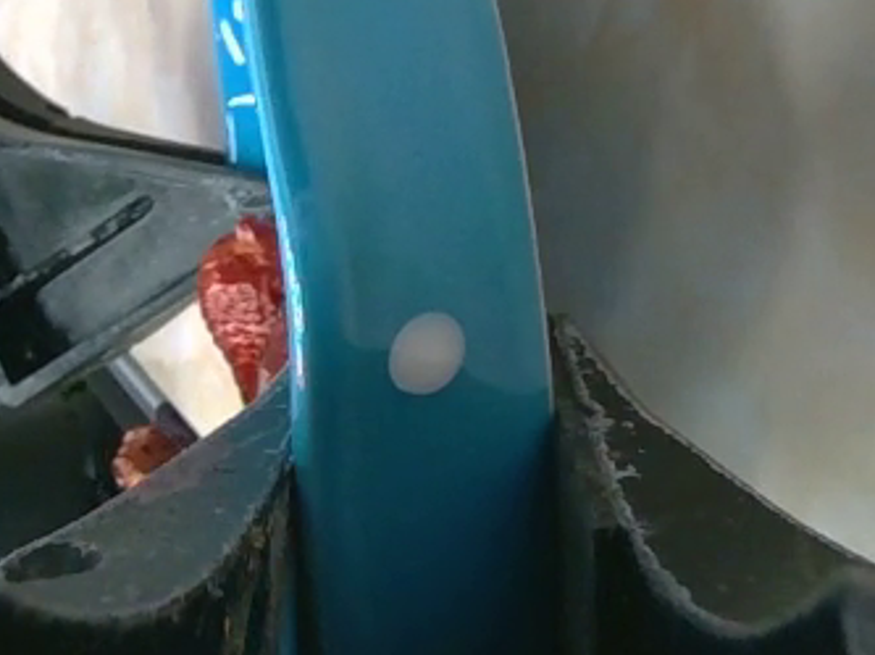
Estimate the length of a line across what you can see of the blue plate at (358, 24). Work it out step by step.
Physical size ~ 2.4 cm
Opposite edges: (279, 213), (523, 178)
Size in the image = sqrt((523 - 279)**2 + (213 - 178)**2) = 246 px
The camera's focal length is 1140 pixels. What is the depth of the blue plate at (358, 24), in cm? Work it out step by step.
Distance = focal length * physical size / size in the image = 1140 * 2.4 / 246 = 11.1 cm
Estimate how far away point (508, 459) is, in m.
0.103
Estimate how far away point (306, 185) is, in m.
0.100
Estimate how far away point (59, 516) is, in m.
0.414
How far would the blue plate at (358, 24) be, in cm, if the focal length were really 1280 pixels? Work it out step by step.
Distance = focal length * physical size / size in the image = 1280 * 2.4 / 246 = 12.5 cm
